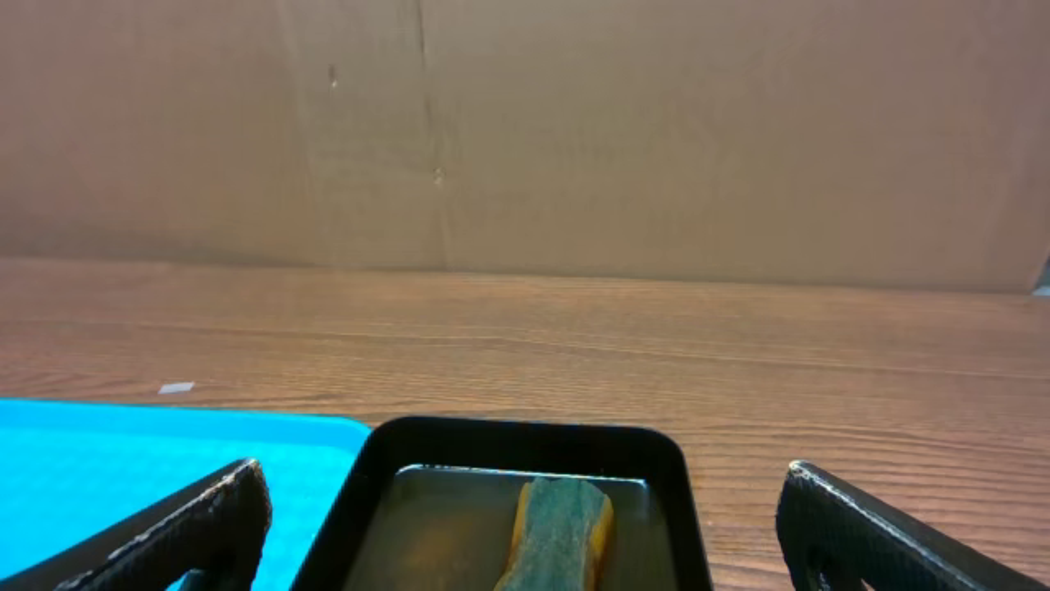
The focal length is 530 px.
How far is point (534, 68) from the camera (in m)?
0.541
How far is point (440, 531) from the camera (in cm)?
30.3
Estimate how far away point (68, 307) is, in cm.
58.5
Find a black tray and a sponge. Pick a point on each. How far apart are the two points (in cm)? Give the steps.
Black tray: at (414, 534), depth: about 30.1 cm
Sponge: at (563, 522), depth: about 27.5 cm
Gap in the image plane: about 8.4 cm
Depth gap = 30.1 - 27.5 = 2.6 cm
Distance = sqrt(gap in the image plane^2 + depth gap^2) = sqrt(8.4^2 + 2.6^2) = 8.8 cm
